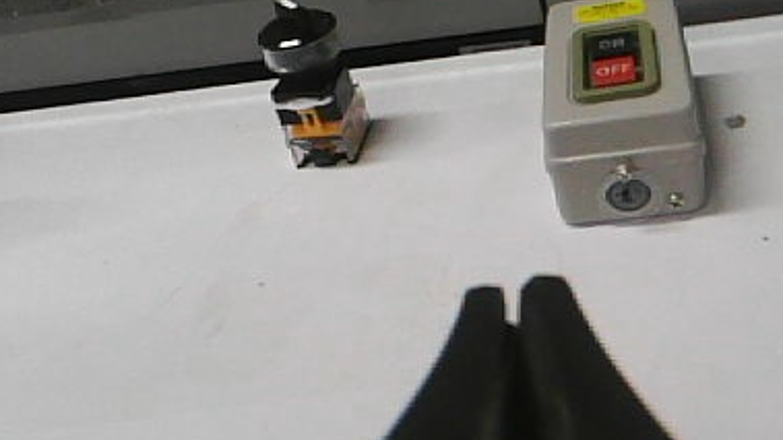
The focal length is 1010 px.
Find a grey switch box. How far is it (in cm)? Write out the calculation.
Location: (624, 141)
Edges: (543, 118), (695, 98)
Apparent span = sqrt((695 - 543)^2 + (118 - 98)^2) = 153 px
Actual span: about 5.6 cm
Depth = focal length * actual span / apparent span = 1010 * 5.6 / 153 = 37.0 cm
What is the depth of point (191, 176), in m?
0.475
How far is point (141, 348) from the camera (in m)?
0.379
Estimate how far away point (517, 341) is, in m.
0.096
